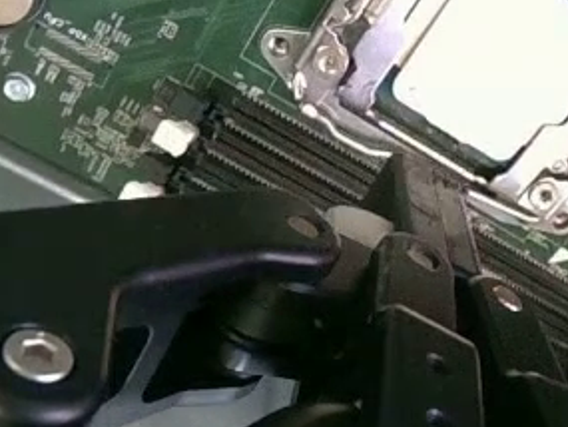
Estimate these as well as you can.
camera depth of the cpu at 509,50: 19.3 cm
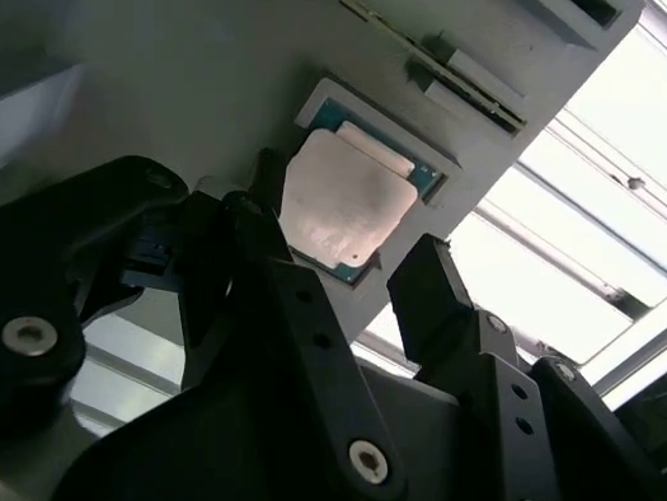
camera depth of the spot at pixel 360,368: 8.6 cm
